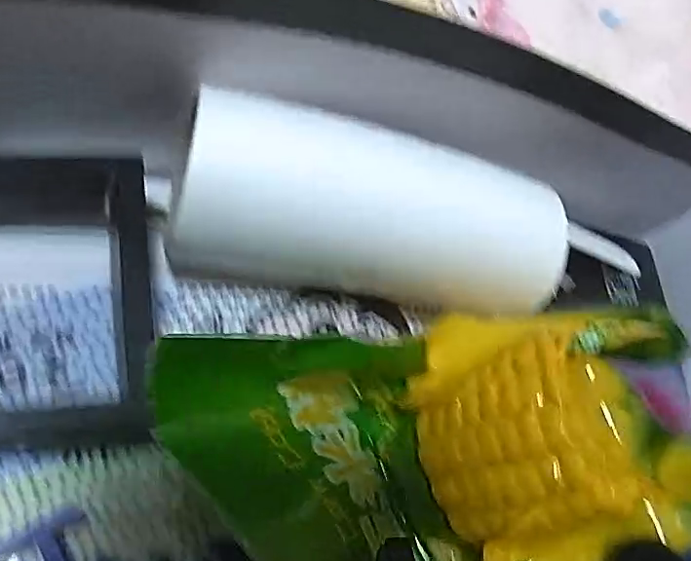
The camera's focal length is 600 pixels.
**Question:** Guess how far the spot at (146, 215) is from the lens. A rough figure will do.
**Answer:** 139 mm.

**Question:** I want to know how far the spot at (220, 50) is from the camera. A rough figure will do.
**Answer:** 128 mm.

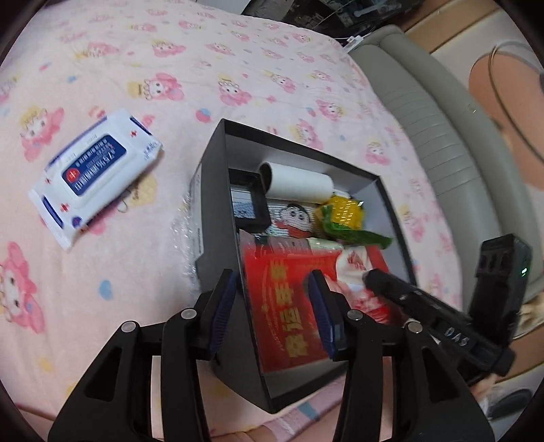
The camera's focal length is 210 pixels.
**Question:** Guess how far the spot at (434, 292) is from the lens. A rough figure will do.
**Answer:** 351 mm.

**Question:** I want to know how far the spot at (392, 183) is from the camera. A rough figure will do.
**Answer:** 467 mm.

